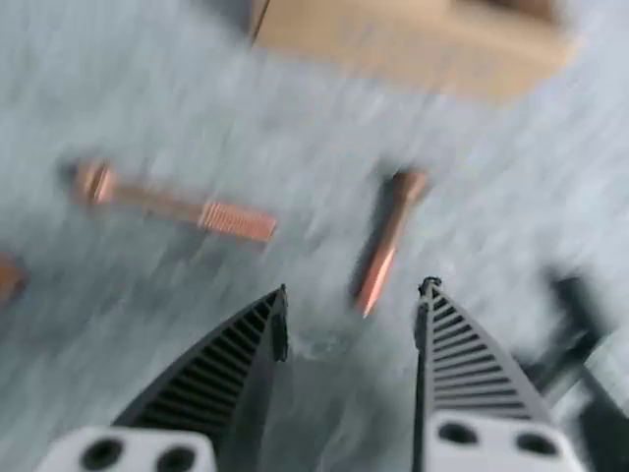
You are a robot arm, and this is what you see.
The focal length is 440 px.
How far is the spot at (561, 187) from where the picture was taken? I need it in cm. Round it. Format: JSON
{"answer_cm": 27}
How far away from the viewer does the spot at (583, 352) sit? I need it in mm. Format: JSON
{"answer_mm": 217}
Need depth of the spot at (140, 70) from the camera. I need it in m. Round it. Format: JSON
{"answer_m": 0.20}
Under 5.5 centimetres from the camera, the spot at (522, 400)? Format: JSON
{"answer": false}
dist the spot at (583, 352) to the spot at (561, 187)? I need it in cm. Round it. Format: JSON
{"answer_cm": 10}
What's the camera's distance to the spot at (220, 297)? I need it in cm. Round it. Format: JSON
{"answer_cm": 18}
